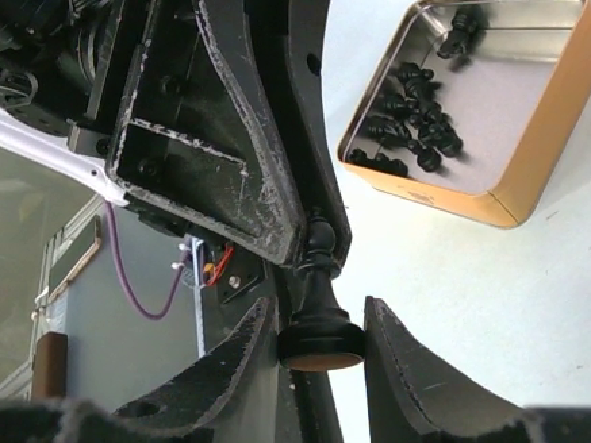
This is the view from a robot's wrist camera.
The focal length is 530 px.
For this image, determine the depth of the spot at [498, 334]. Report lengths in millimeters.
=> approx. 382 millimeters
What's the depth of the spot at [400, 68] in this frame, in millimeters?
=> approx. 529 millimeters
Compute the depth of the spot at [76, 81] in camera coordinates. Report lengths in millimeters.
=> approx. 261 millimeters
Looking at this photo, what's the depth of the spot at [152, 197], in millimeters?
=> approx. 183 millimeters
Which would the camera see as farther away: the spot at [169, 203] or the spot at [442, 6]?
=> the spot at [442, 6]
Estimate the camera's range to the spot at [564, 373]. Report lengths in millimeters.
=> approx. 338 millimeters
Kindly provide the distance between the spot at [400, 68] and the spot at [169, 203]. Report lengths in millimeters.
=> approx. 408 millimeters
